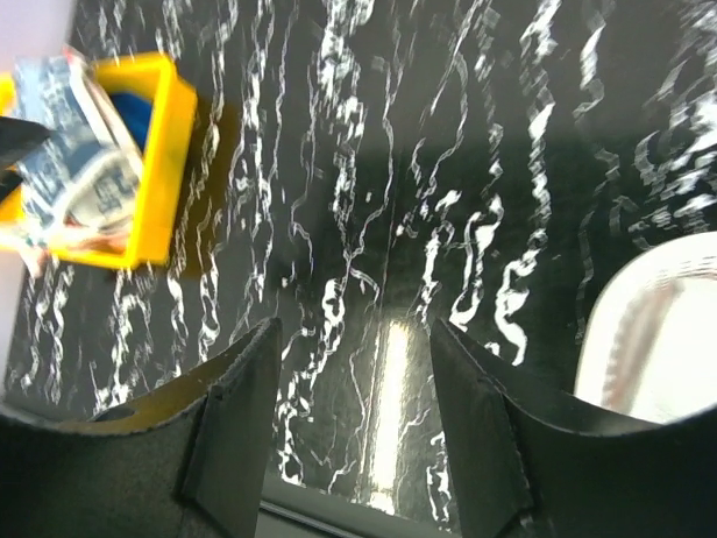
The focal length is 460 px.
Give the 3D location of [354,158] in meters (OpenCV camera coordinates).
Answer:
(-0.004, -0.112, 0.467)

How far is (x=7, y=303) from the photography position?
70.2 centimetres

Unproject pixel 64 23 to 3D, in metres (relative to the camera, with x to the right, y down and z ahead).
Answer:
(-0.475, -0.396, 0.732)

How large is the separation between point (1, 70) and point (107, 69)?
0.278 metres

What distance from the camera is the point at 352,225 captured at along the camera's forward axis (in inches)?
18.03

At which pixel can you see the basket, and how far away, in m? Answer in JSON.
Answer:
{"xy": [671, 324], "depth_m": 0.301}

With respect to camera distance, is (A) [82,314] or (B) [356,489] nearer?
(B) [356,489]

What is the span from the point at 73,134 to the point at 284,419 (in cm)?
39.7

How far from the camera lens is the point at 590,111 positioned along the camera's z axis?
1.236 feet

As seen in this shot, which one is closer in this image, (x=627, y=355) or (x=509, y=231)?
(x=627, y=355)

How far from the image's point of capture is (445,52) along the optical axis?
1.443 feet

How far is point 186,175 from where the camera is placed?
56.6cm

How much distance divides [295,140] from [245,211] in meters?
0.098

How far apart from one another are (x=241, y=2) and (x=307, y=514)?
592mm

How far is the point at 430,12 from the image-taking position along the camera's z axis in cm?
45.3

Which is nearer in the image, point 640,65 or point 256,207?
point 640,65

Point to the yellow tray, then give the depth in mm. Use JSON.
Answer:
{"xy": [160, 161], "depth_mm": 524}

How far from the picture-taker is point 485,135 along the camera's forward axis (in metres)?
0.412

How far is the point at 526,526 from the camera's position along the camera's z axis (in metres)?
0.071
